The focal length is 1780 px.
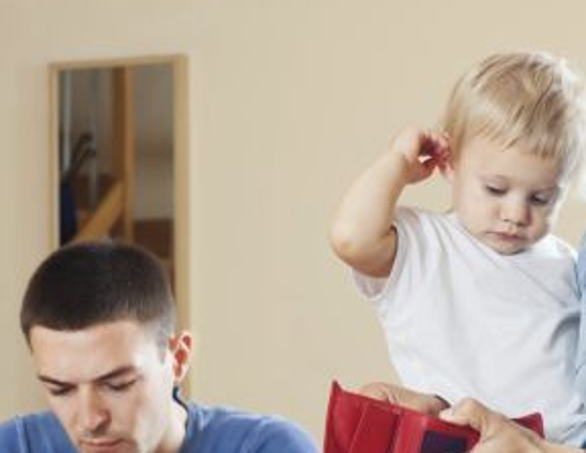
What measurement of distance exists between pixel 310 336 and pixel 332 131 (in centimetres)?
57

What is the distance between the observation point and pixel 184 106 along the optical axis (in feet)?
16.6

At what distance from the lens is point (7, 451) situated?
252cm

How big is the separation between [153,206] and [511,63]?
3.08 meters

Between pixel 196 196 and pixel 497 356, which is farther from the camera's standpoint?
pixel 196 196

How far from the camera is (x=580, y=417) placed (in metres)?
1.71

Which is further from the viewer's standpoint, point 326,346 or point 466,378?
point 326,346

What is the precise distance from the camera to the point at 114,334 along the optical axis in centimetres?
244

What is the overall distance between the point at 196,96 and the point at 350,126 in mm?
487

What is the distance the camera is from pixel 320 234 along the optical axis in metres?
4.89

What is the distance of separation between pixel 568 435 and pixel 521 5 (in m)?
3.16

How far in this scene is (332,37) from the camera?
16.2ft

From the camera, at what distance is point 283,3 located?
5.00 meters

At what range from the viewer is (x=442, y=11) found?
4812mm

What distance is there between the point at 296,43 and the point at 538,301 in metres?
3.17

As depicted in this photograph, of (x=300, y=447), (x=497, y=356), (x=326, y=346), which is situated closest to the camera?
(x=497, y=356)

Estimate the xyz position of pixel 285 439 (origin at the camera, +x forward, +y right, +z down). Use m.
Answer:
(2.47, -0.01, 0.30)

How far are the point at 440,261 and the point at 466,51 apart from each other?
9.43 feet

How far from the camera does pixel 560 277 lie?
1933mm

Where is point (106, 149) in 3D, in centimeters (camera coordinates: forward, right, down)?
(515, -53, -22)

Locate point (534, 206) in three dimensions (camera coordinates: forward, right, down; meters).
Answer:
(2.04, 0.28, -0.02)

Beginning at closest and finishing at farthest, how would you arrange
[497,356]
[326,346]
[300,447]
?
[497,356] → [300,447] → [326,346]
